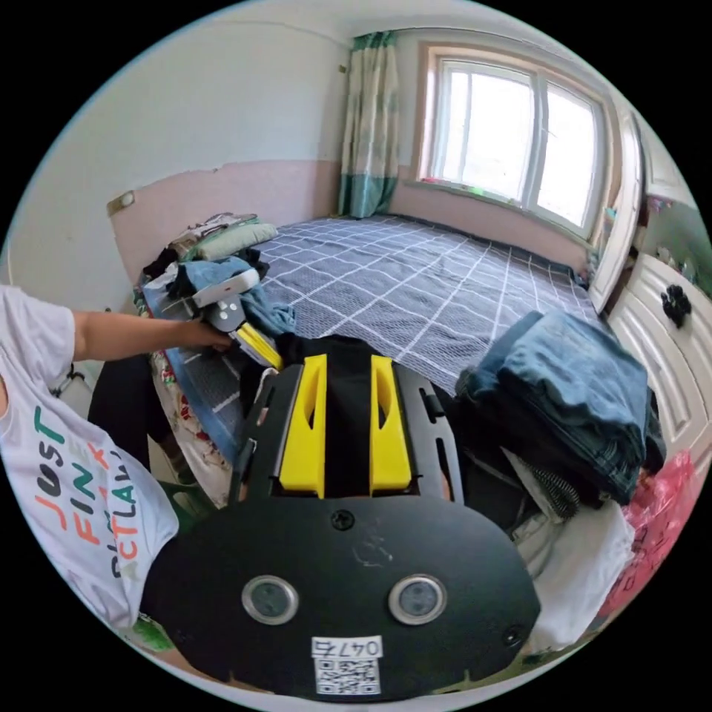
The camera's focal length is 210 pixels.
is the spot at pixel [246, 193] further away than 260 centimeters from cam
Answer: No.
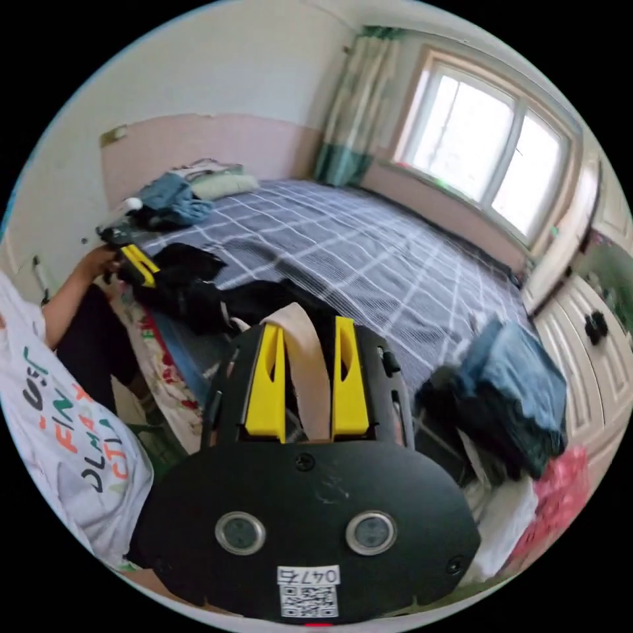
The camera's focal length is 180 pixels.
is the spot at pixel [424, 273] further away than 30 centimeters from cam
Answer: Yes.
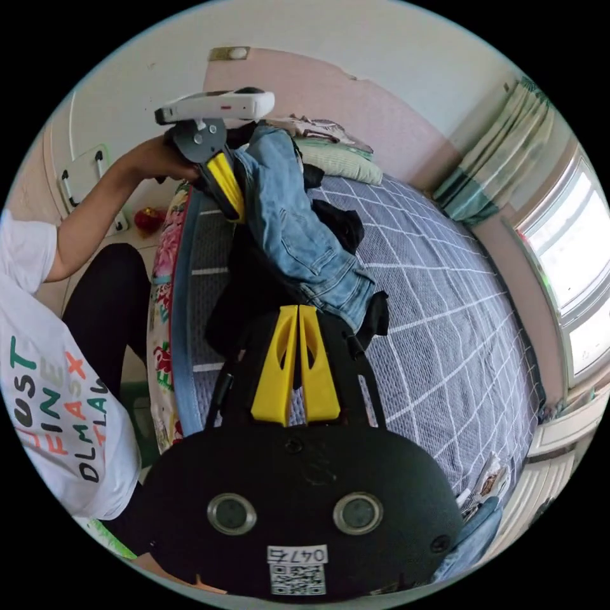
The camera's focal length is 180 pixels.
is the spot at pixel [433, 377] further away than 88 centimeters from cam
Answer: No.
